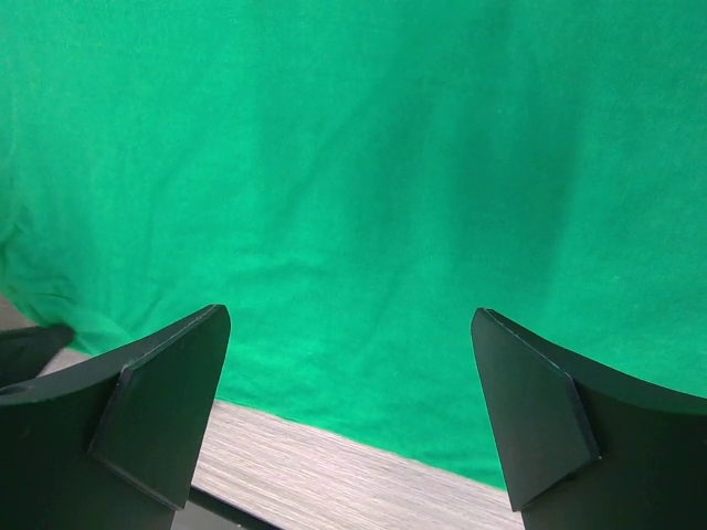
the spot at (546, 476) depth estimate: 9.2cm
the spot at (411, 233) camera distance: 21.6cm
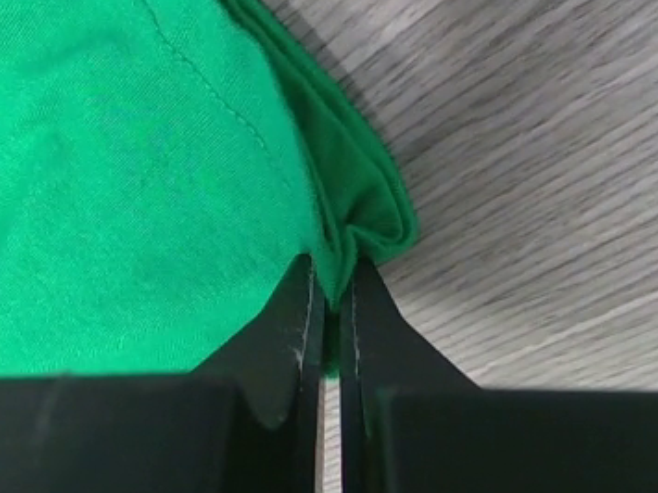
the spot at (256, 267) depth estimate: 16.3cm
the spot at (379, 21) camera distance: 12.7cm
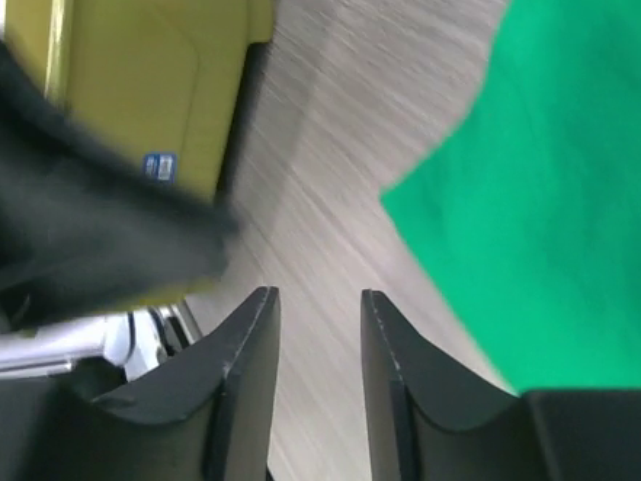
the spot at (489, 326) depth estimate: 25.6cm
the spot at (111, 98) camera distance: 40.6cm
